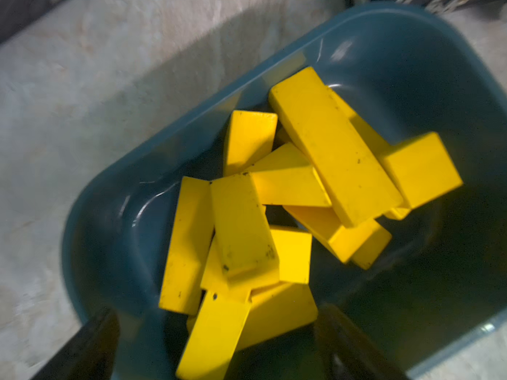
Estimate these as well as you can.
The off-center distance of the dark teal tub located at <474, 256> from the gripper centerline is 15.8 centimetres to the right.
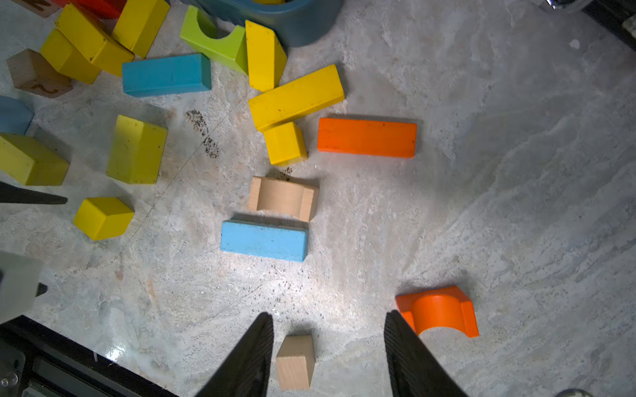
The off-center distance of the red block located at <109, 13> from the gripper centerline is 23.1 centimetres to the left.
